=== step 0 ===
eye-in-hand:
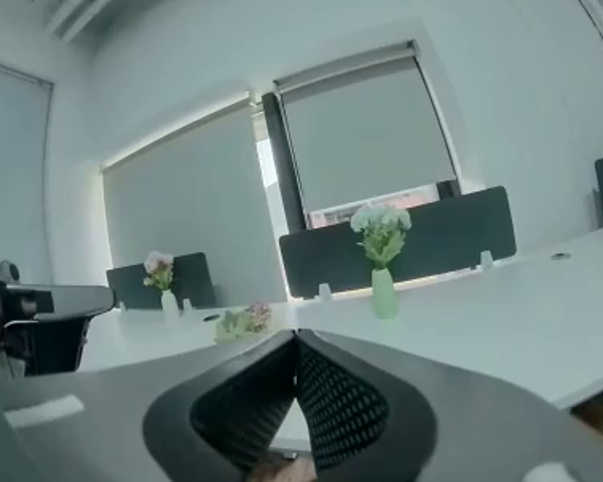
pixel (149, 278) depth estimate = 943 millimeters
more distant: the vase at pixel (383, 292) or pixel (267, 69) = pixel (267, 69)
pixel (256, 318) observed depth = 593 millimeters
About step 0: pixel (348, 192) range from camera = 1022 millimeters
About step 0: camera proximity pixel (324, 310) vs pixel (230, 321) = pixel (230, 321)
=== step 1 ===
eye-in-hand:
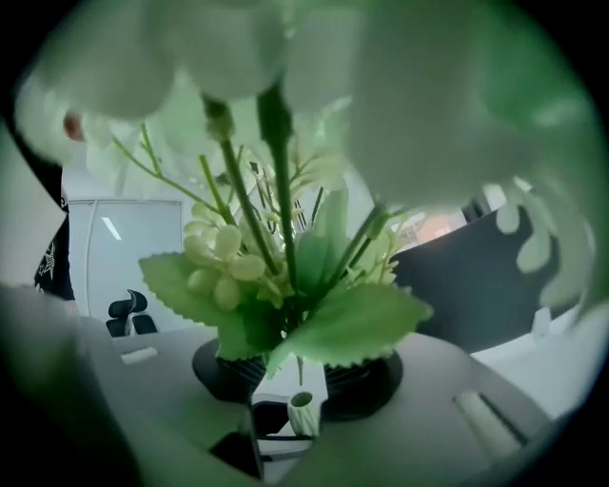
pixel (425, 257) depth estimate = 190 millimeters
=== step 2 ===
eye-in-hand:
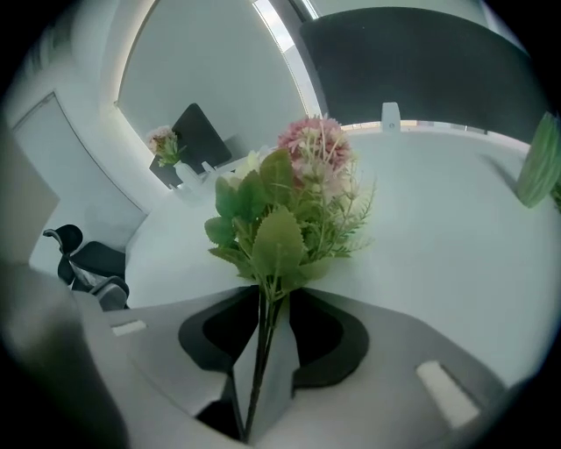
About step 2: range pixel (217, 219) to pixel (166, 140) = 506 millimeters
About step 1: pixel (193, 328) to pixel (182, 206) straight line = 1468 millimeters
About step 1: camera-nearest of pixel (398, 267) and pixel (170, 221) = pixel (398, 267)
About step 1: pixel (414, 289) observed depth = 202 millimeters
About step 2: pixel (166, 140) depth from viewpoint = 341 millimeters
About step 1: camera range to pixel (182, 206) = 1523 millimeters
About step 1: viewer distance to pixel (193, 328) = 1115 millimeters
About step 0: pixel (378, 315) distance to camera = 576 millimeters
